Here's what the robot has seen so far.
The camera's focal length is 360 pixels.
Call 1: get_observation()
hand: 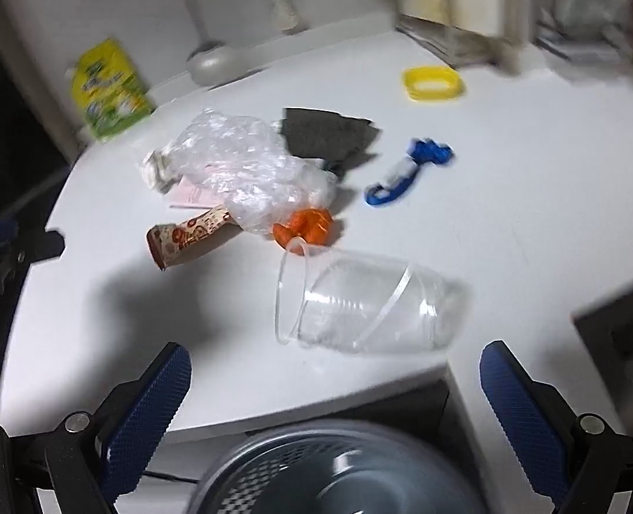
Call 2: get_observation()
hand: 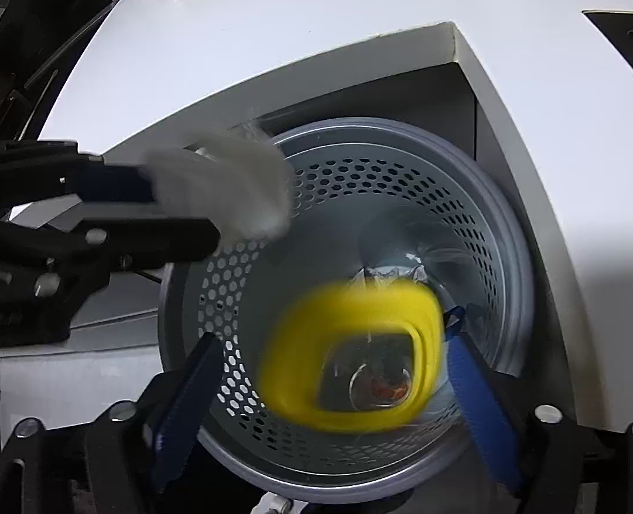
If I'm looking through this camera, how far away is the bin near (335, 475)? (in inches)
around 7.6 in

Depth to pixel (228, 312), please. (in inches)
around 13.0 in

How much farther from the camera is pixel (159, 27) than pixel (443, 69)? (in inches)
around 4.1 in

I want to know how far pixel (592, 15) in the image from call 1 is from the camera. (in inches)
around 11.0 in

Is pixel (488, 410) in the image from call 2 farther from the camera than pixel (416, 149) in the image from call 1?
no

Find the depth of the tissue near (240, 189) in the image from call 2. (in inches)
around 5.9 in

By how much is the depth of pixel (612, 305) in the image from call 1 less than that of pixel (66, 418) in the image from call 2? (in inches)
41.8 in

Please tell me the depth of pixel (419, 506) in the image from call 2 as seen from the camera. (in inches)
around 27.0 in

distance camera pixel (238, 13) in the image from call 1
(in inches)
around 20.1 in

